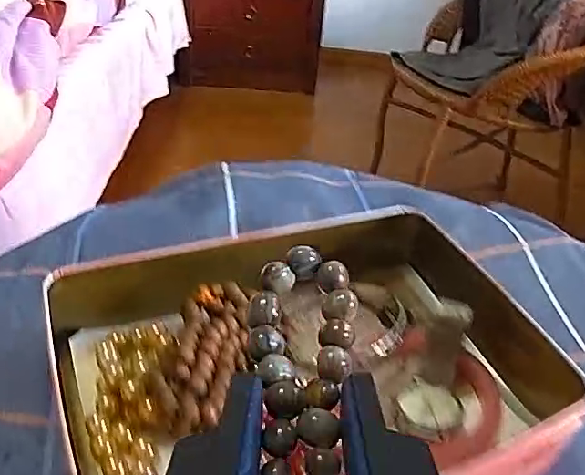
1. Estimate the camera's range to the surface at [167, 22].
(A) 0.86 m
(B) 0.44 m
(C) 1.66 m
(C) 1.66 m
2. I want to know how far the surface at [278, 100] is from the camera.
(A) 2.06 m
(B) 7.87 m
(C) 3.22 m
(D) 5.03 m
(A) 2.06 m
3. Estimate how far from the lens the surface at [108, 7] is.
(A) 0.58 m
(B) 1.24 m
(B) 1.24 m
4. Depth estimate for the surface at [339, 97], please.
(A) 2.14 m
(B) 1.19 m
(A) 2.14 m
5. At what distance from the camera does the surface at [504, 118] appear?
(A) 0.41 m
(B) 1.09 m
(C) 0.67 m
(B) 1.09 m
